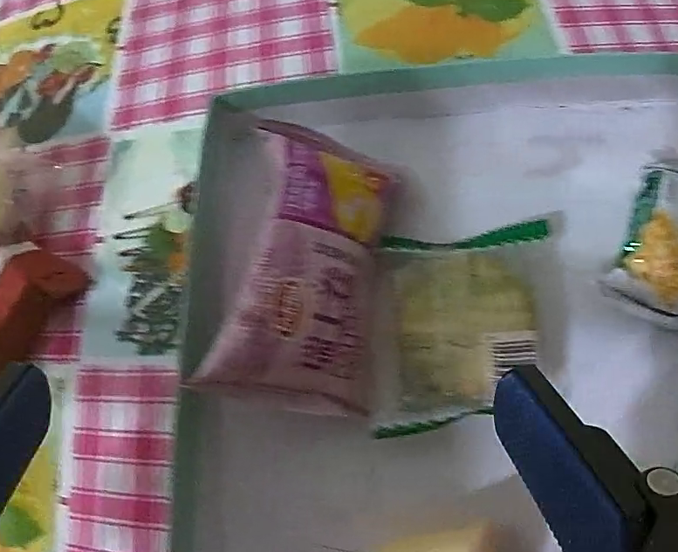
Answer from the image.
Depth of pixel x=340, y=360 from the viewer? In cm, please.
17.3

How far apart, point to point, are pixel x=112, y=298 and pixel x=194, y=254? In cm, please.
6.0

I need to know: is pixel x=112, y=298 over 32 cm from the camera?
Nope

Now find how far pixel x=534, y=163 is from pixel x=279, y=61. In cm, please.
13.5

